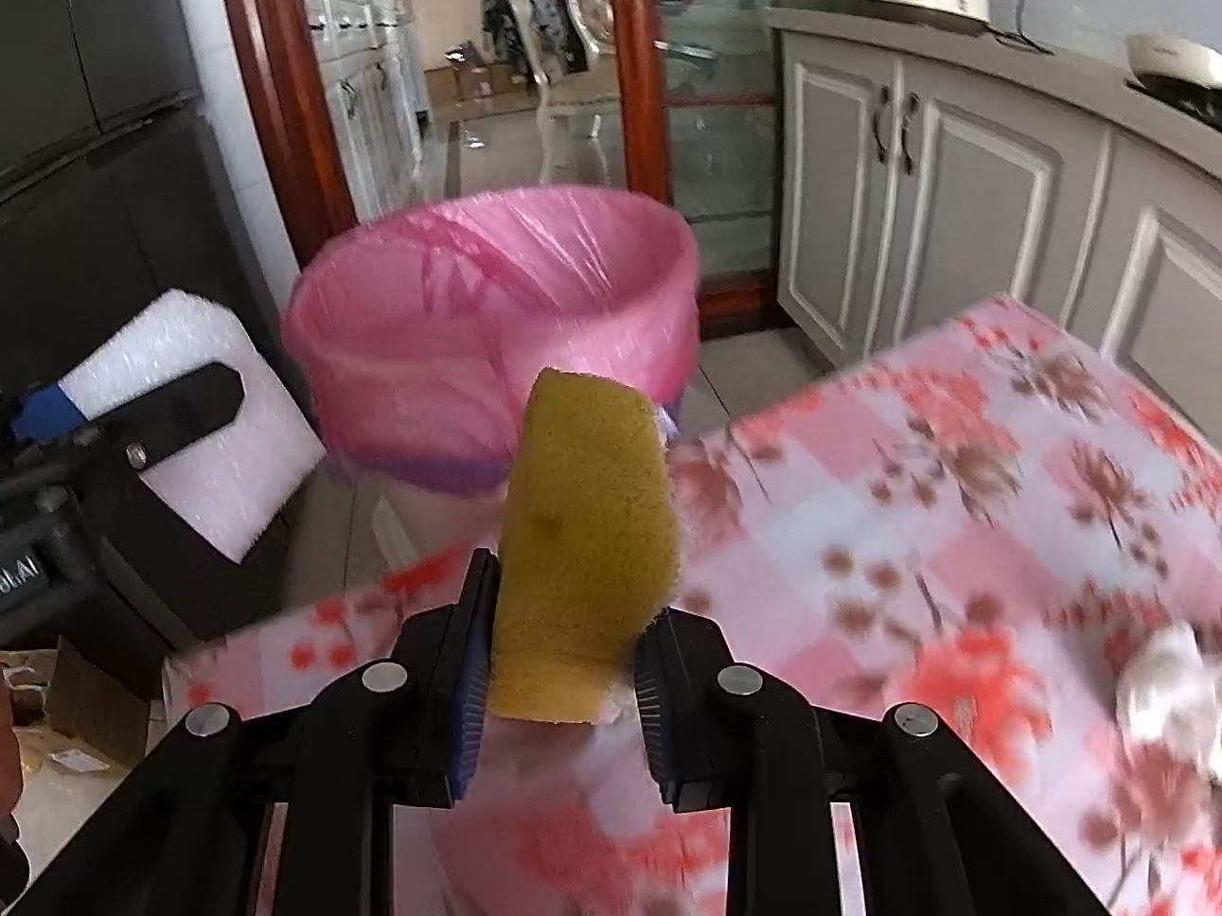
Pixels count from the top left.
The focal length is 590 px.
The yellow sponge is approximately 3.0 cm in width.
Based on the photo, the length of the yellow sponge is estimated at 7.0 cm.
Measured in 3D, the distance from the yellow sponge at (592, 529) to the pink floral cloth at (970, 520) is 23.0 cm.
